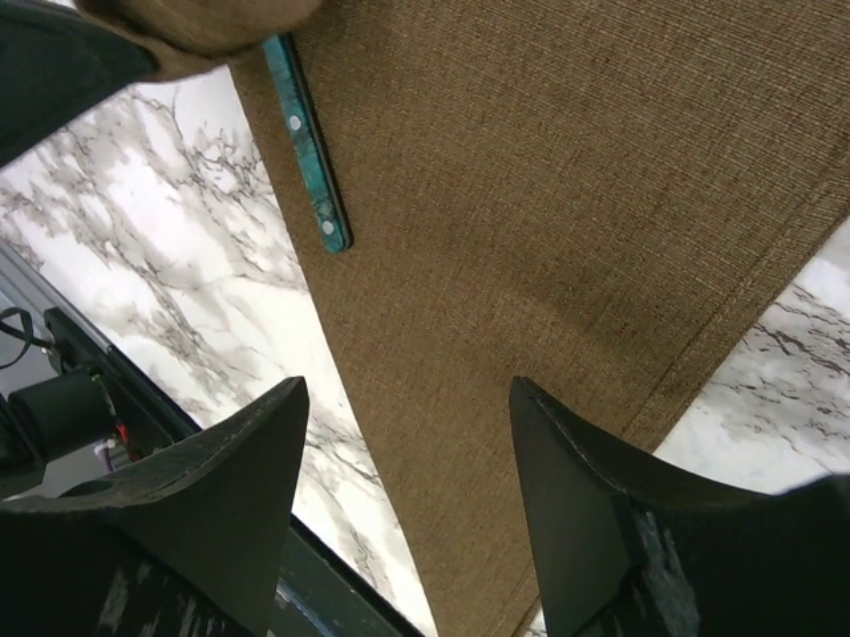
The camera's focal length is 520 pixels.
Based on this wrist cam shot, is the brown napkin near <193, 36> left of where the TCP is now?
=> yes
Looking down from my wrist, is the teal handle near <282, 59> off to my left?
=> yes
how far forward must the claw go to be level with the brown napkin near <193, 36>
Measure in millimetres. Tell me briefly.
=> The brown napkin near <193, 36>: 93 millimetres.
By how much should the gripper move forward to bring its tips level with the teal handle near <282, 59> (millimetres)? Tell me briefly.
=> Approximately 139 millimetres.
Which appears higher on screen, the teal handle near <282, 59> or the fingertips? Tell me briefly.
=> In the image, the teal handle near <282, 59> appears higher than the fingertips.
